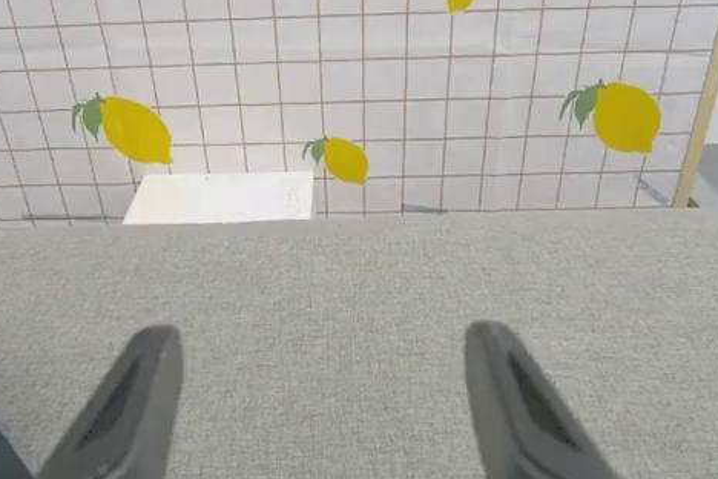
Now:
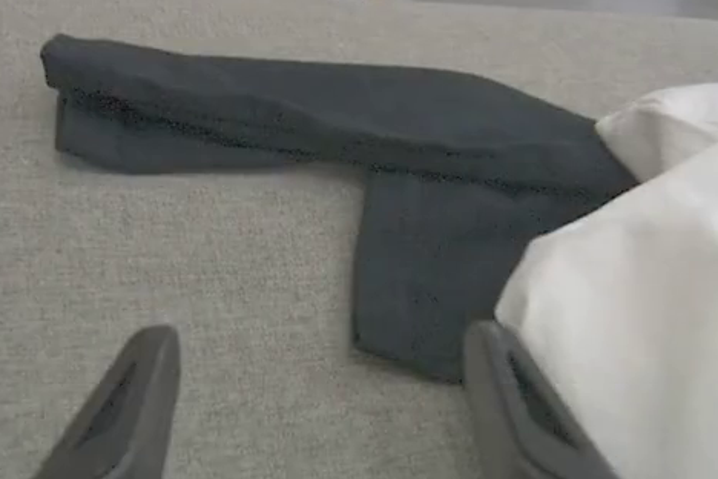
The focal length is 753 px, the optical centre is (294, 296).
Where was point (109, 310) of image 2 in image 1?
hidden
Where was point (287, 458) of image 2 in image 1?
out of view
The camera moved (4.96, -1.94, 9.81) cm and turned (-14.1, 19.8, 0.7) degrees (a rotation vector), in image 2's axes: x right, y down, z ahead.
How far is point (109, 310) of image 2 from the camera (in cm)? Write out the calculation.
Same point in image 1: hidden, so can't triangulate
Depth by eye ≈ 19.9 cm
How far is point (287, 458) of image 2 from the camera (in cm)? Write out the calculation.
Same point in image 1: out of view, so can't triangulate
Depth by eye ≈ 18.0 cm
